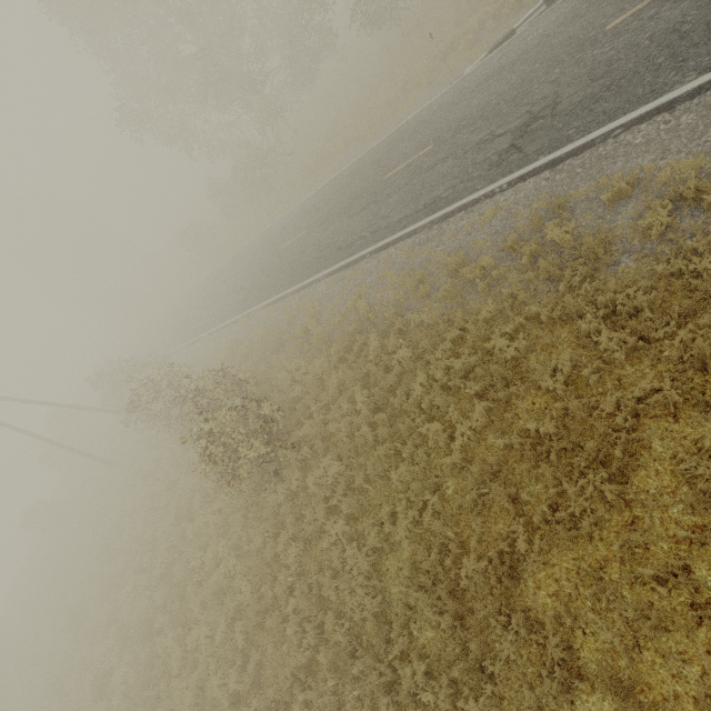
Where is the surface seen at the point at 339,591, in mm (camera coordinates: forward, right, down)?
(7480, -339, 4967)

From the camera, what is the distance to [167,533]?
13734 millimetres

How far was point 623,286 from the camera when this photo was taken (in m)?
6.27

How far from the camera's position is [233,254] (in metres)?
26.3

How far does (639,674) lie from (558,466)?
8.50ft

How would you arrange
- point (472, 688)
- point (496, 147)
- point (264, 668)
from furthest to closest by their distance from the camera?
point (496, 147) > point (264, 668) > point (472, 688)

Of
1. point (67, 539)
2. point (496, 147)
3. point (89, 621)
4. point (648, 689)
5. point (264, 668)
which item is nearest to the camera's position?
point (648, 689)

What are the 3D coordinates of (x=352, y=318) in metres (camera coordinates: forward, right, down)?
(11.82, -0.09, -1.24)

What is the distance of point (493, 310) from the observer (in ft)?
26.1

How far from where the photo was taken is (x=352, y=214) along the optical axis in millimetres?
14734

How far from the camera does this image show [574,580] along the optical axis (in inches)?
202

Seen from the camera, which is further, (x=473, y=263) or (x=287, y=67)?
(x=287, y=67)

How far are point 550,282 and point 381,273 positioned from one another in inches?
213

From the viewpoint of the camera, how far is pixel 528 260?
777 cm

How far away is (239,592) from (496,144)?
14.6 m

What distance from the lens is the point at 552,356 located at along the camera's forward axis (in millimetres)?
6797

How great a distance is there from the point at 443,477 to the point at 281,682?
5.29 metres

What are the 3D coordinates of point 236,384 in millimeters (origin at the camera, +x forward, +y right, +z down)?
(12523, -4207, 1037)

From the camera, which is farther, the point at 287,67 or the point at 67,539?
the point at 287,67

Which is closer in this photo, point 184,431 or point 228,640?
point 228,640

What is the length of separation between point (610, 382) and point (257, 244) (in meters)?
21.5

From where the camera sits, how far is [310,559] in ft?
28.2
